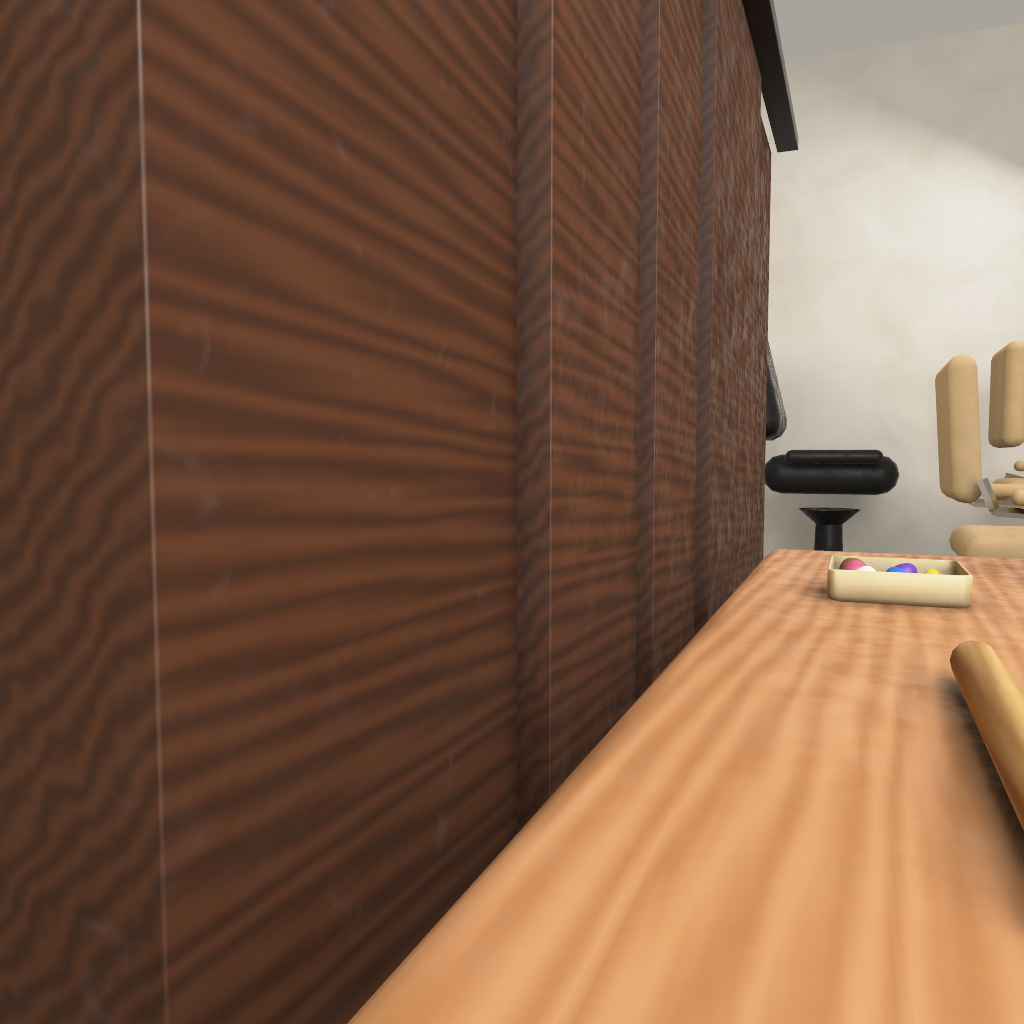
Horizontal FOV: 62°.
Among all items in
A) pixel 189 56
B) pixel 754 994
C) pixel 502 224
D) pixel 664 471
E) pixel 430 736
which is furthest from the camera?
pixel 664 471

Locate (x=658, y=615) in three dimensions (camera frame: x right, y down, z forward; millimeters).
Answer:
(173, 122, 1007)

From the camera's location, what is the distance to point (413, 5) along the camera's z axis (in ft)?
1.736

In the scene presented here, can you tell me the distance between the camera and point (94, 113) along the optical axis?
34.2 centimetres

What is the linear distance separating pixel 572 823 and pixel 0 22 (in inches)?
15.78

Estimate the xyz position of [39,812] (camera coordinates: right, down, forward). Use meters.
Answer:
(-0.210, 0.133, 0.378)

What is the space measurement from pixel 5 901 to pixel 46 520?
18.0 centimetres

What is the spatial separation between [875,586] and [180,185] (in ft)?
2.163

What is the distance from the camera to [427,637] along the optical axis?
0.568 m

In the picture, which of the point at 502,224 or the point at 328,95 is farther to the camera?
the point at 502,224

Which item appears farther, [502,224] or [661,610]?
[661,610]

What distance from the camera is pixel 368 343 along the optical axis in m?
0.490

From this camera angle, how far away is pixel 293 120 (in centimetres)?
42.1

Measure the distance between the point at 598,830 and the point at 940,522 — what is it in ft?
15.440

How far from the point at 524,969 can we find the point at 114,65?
0.355m

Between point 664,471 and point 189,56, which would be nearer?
point 189,56

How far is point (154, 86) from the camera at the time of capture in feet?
1.109

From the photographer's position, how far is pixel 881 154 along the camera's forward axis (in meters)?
4.457

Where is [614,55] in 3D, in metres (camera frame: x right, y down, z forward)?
(0.102, -0.452, 0.844)

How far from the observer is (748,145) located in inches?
59.81

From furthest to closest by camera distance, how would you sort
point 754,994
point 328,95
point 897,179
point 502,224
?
point 897,179
point 502,224
point 328,95
point 754,994

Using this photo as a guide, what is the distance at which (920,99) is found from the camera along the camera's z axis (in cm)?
437.4

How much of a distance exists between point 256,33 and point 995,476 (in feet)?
15.520
